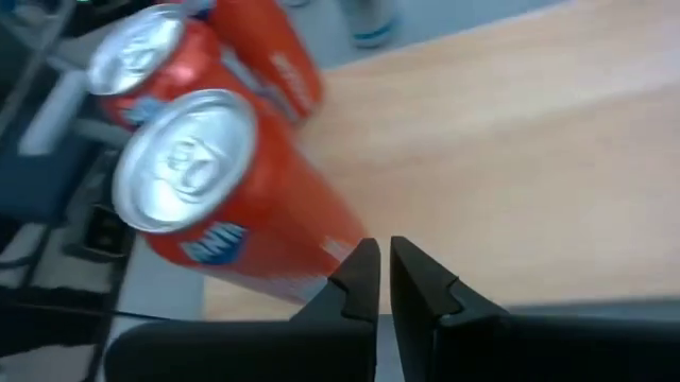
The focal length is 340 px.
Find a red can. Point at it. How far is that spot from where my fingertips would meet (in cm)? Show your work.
Where the fingertips would meet: pixel (374, 251), depth ≈ 10.9 cm
Red can: pixel (156, 58), depth ≈ 14.6 cm
Ahead = object depth - fingertip depth = 14.6 - 10.9 = 3.7 cm
Right of the fingertips ≈ -9.0 cm
Down from the fingertips ≈ -7.6 cm
Distance = √(ahead² + right² + down²) = √(3.7² + (-9.0)² + (-7.6)²) = 12.3 cm
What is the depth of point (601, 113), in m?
0.194
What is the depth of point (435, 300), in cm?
6.4
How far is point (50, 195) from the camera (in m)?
0.926
